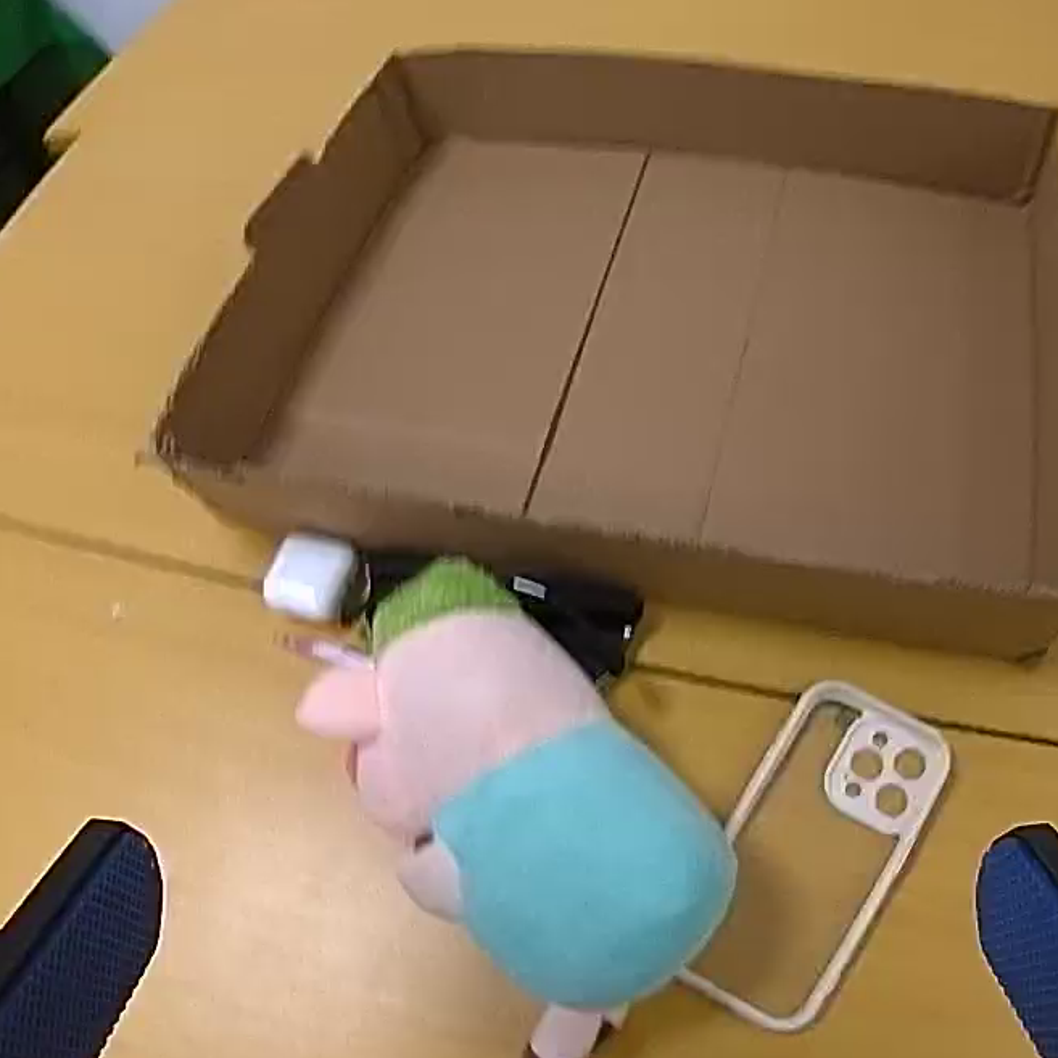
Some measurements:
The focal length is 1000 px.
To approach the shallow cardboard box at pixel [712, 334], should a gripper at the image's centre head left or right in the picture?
Right.
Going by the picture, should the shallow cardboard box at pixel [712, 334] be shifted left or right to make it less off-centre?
Left.
